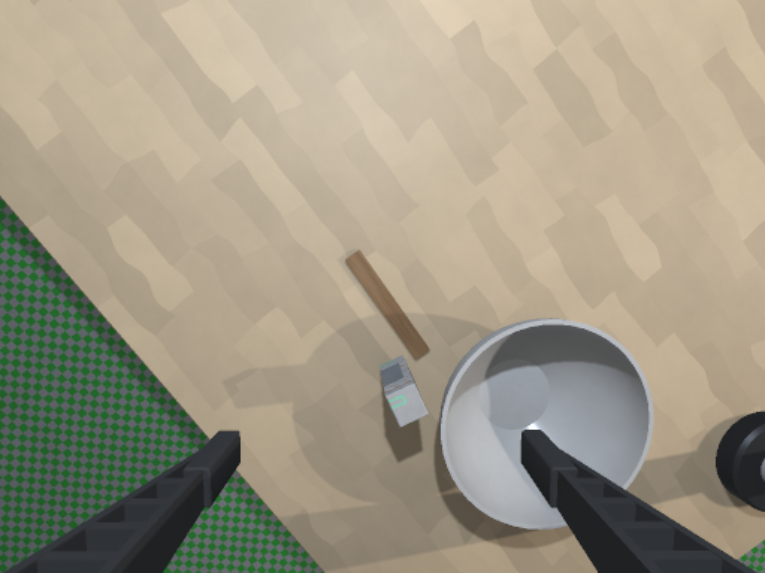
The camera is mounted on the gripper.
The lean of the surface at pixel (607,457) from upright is 24 degrees.
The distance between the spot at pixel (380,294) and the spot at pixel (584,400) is 7.8 inches.
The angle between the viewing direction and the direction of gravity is 6 degrees.
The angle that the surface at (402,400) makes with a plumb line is 89 degrees.
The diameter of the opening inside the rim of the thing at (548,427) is 6.0 inches.
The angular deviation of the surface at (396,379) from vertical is 0 degrees.
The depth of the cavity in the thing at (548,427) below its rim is 2.5 inches.
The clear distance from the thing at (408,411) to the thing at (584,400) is 0.4 inches.
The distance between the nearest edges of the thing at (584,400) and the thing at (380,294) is 1.3 inches.
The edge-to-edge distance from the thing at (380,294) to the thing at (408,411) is 0.3 inches.
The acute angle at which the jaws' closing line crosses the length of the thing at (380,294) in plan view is 55 degrees.
